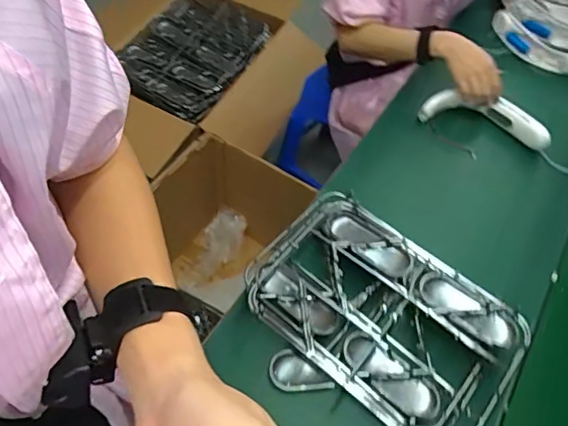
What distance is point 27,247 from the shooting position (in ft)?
0.74

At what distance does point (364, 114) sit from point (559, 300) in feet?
1.92

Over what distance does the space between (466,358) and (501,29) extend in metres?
0.79

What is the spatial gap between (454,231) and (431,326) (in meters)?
0.50

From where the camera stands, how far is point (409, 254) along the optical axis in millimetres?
757

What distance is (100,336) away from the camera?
1.111 ft

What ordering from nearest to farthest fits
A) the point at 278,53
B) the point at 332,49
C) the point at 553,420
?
the point at 553,420, the point at 332,49, the point at 278,53

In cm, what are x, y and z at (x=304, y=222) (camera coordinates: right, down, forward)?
(3.1, 1.4, 81.2)

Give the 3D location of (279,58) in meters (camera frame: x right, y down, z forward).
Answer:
(-0.014, -0.544, 1.807)

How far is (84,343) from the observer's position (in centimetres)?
33.1

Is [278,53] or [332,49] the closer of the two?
[332,49]

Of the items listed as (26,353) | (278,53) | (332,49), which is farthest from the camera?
(278,53)

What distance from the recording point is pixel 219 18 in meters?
1.69

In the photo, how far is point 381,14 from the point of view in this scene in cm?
103.5

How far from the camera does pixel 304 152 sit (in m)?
1.80

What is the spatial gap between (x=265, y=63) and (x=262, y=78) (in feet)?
0.17

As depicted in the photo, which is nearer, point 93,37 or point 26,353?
point 26,353

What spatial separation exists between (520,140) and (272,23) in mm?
938

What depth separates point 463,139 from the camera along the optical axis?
1017mm

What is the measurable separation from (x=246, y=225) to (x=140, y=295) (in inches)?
50.09

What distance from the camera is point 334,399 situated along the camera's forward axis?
0.71 meters

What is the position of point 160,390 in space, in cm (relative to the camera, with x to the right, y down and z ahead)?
(-7.0, 10.0, 29.2)

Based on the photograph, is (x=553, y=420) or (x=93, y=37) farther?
(x=553, y=420)
